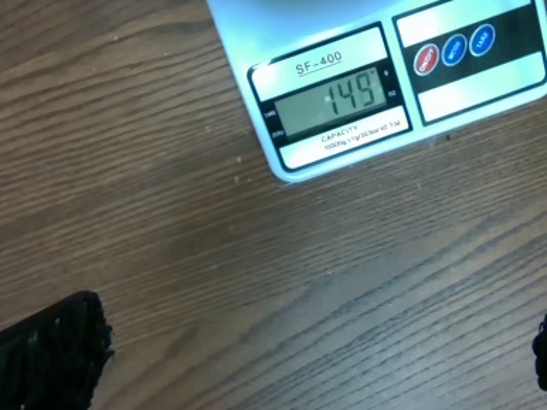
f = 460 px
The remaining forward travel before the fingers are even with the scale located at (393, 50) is 0.15 metres.
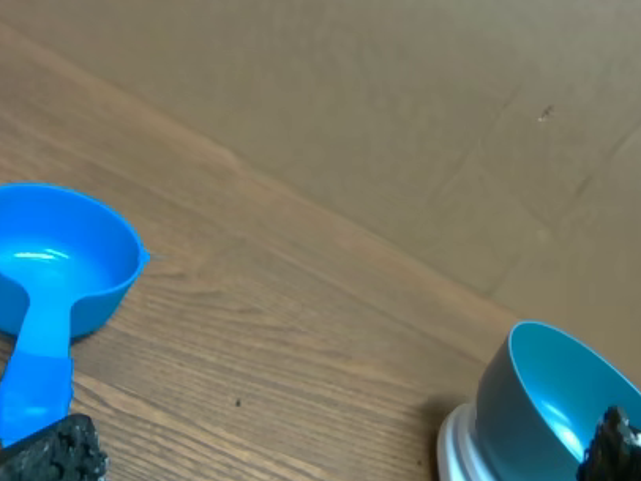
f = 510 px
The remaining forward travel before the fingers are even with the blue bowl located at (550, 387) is 0.26 metres.
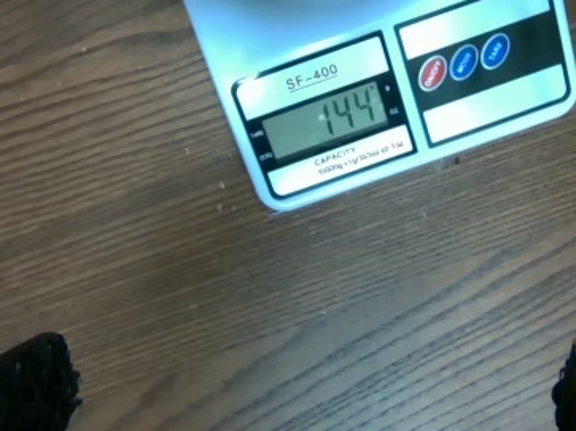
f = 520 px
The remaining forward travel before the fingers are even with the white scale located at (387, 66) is 0.15 metres.
